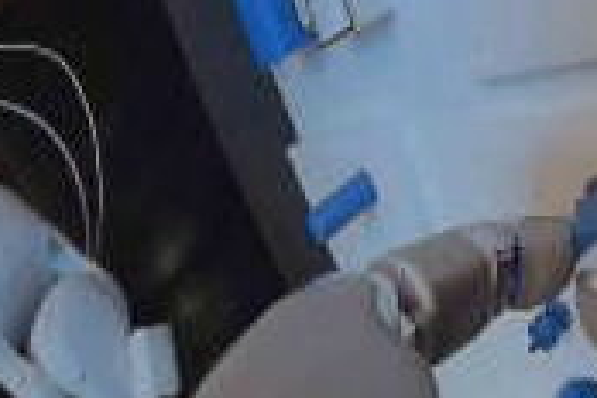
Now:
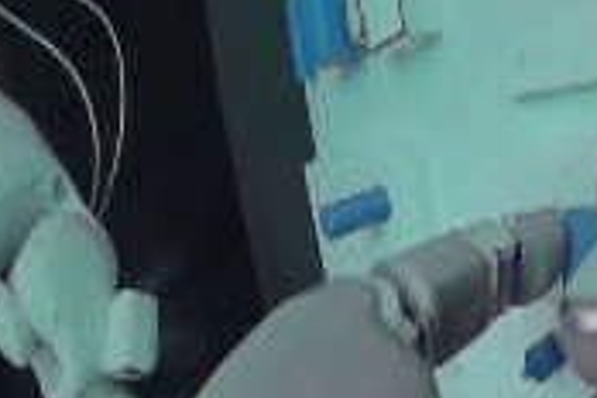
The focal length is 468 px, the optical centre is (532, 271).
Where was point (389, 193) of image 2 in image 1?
[373, 178]
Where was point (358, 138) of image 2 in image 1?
[334, 120]
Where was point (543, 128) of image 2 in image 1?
[517, 111]
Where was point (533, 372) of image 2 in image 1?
[540, 343]
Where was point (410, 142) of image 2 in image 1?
[384, 124]
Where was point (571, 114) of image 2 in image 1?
[543, 97]
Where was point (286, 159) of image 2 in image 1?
[270, 138]
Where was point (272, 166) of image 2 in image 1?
[258, 145]
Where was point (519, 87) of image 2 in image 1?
[484, 74]
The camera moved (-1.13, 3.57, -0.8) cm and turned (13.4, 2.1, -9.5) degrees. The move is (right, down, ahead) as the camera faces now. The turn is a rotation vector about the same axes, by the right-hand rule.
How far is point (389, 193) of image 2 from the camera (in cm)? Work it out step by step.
Match in image 1: (373, 178)
Lens distortion: too large to triangulate
Depth by eye ≈ 25.1 cm
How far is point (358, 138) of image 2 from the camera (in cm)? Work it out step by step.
Match in image 1: (334, 120)
Lens distortion: too large to triangulate
Depth by eye ≈ 26.7 cm
